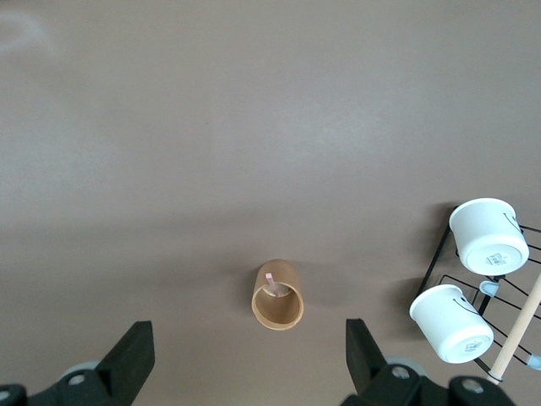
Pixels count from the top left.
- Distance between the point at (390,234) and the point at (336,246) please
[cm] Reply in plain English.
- The distance from the point at (390,234) to the point at (336,246) is 10.5 cm.
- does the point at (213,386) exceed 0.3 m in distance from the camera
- Yes
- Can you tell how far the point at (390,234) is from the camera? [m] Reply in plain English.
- The depth of the point at (390,234) is 0.620 m.
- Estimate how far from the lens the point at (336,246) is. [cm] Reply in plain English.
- The point at (336,246) lies at roughly 62.5 cm from the camera.
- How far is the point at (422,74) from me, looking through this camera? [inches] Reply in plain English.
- The point at (422,74) has a depth from the camera of 23.0 in.
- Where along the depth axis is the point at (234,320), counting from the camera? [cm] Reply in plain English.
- In camera coordinates, the point at (234,320) has a depth of 64.7 cm.
